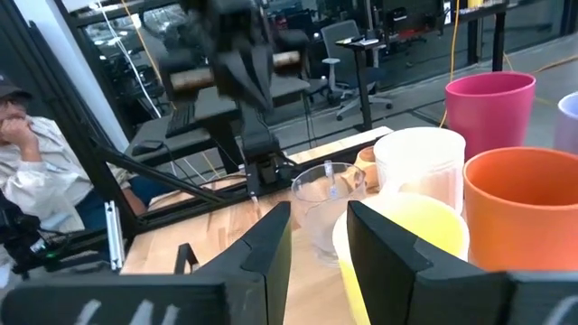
Depth estimate for the point at <538, 141>, please.
a. 7 ft
b. 5 ft
c. 3 ft
=> a
Where along the depth axis is the point at <447, 170>, counting from the camera?
=> 1 ft.
Which is nearest the camera out of the point at <461, 41> and the yellow mug at <428, 222>?
a. the yellow mug at <428, 222>
b. the point at <461, 41>
=> a
Does the point at <387, 65> lie farther from the camera than the point at <473, 236>?
a. Yes
b. No
=> a
Please determine how far apart the point at <488, 78> and the point at <461, 41> are.
a. 14 ft
b. 7 ft
c. 3 ft
=> a
Which is at less depth: the point at <488, 78> or the point at <379, 55>?
a. the point at <488, 78>
b. the point at <379, 55>
=> a
